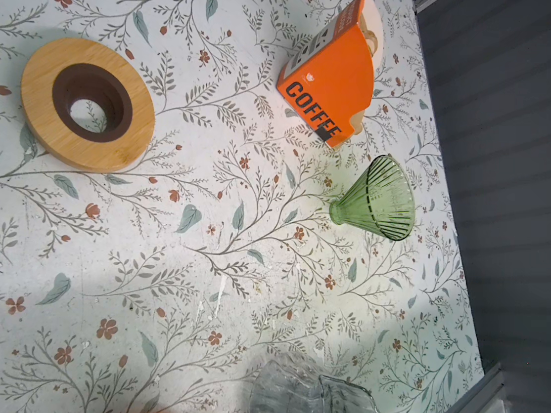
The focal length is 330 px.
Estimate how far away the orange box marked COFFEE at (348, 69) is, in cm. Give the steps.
True size ≈ 8.9 cm
Endpoints: (316, 35), (372, 95)
Size in the image = √((372 − 316)² + (95 − 35)²) = 82 px
Distance from the camera = focal length × true size / size in the image = 330 × 8.9 / 82 = 35.8 cm
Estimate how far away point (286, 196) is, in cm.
40.6
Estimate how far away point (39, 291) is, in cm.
25.5
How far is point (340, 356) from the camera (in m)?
0.43
